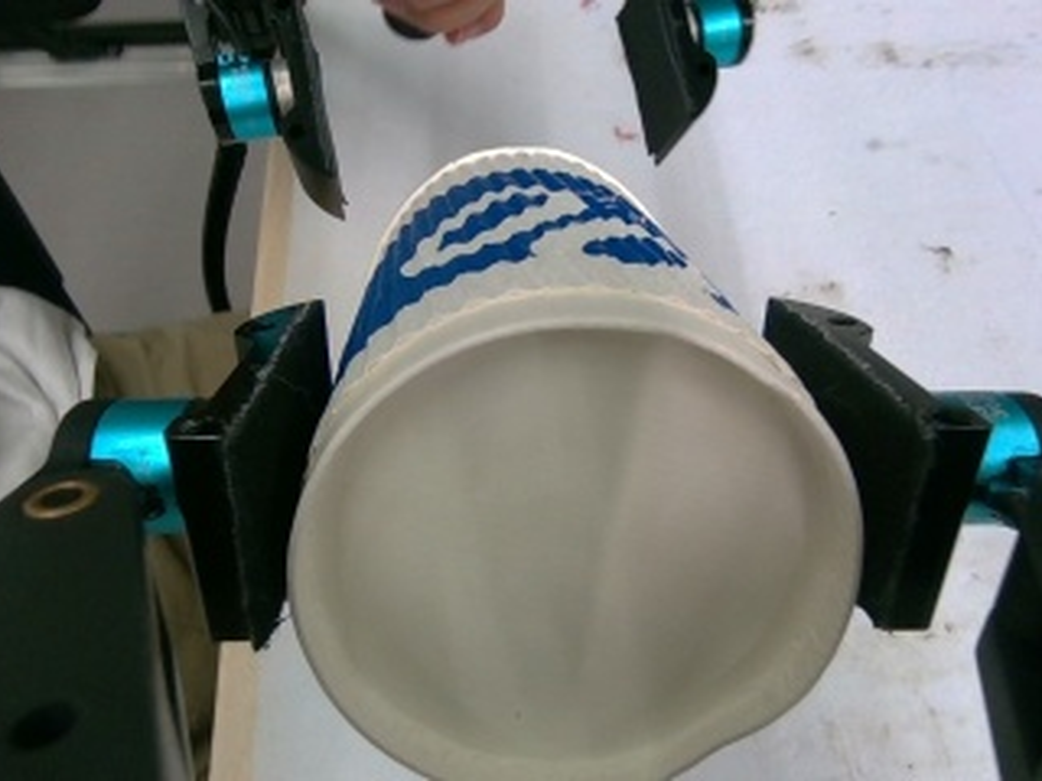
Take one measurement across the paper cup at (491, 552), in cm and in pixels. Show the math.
Actual size ≈ 6.3 cm
Edge pixels: (333, 698), (741, 323)
Size in the image = √((741 − 333)² + (698 − 323)²) = 554 px
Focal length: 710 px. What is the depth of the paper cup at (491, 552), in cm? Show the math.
Distance = focal length × actual size ÷ size in the image = 710 × 6.3 ÷ 554 = 8.1 cm
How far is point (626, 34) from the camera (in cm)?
16.5
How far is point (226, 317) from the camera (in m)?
0.41
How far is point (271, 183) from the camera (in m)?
0.31
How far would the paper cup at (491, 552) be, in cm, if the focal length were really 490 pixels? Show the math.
Distance = focal length × actual size ÷ size in the image = 490 × 6.3 ÷ 554 = 5.6 cm
